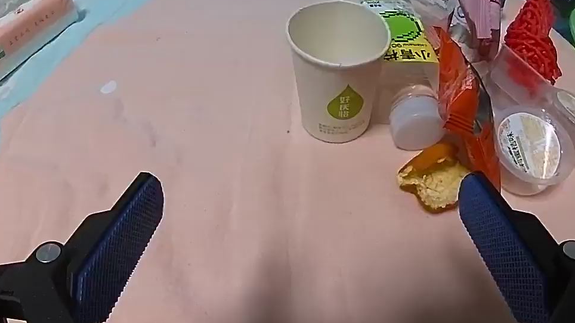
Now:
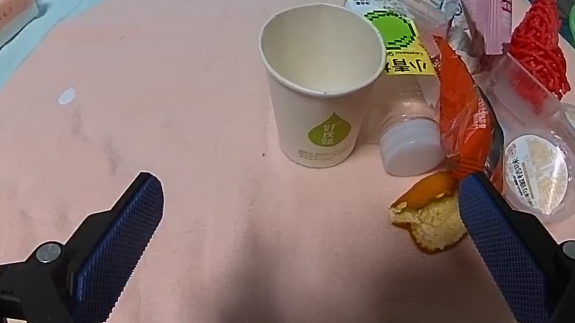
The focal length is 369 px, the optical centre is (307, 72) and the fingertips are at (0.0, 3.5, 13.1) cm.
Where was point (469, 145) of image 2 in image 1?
[458, 104]
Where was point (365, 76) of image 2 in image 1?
[374, 52]
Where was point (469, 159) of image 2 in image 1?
[459, 117]
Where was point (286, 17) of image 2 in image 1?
[307, 11]
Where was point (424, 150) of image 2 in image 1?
[426, 122]
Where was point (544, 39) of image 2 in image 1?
[535, 30]
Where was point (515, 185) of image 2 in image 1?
[510, 154]
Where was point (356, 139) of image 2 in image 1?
[369, 117]
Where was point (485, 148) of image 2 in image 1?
[473, 107]
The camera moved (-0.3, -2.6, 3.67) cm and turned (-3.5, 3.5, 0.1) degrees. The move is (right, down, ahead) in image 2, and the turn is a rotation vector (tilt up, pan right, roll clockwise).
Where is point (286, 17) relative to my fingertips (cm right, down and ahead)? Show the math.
In image 1: (307, 11)
Lens distortion: small
With the camera's turn undone = (307, 11) rotated by (3.5, -3.5, -0.1) degrees = (284, -13)
Disparity in y = -13 - 17 = -30 px
Pixels from centre = -13 - 72 = -85 px
Depth = (focal length * move down - pixels from centre * move ahead) / disparity = (369 * (-2.6) - (-85) * 3.67) / (-30) = (-959.4 - (-311.95)) / (-30) = -647.45 / (-30) = 21.6 cm
Right of the camera = (x - centre x) * depth / focal length = (286 - 307) * 21.6 / 369 = -1.2 cm
Down from the camera = (y - centre y) * depth / focal length = (17 - 72) * 21.6 / 369 = -3.2 cm
From the fingertips = (right, down, depth) - fingertips = (-1.2, -3.2, 21.6) - (0.0, 3.5, 13.1) = (-1.2, -6.7, 8.5) cm
Between the fingers? no
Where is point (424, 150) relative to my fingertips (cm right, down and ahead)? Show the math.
In image 1: (426, 122)
Lens distortion: small
With the camera's turn undone = (426, 122) rotated by (3.5, -3.5, -0.1) degrees = (401, 98)
Disparity in y = 98 - 150 = -52 px
Pixels from centre = 98 - 72 = 26 px
Depth = (focal length * move down - pixels from centre * move ahead) / disparity = (369 * (-2.6) - 26 * 3.67) / (-52) = (-959.4 - 95.42) / (-52) = -1054.82 / (-52) = 20.3 cm
Right of the camera ~ 6.8 cm
Down from the camera ~ 4.5 cm
From the fingertips = (right, down, depth) - fingertips = (6.8, 4.5, 20.3) - (0.0, 3.5, 13.1) = (6.8, 1.0, 7.2) cm
Between the fingers? no
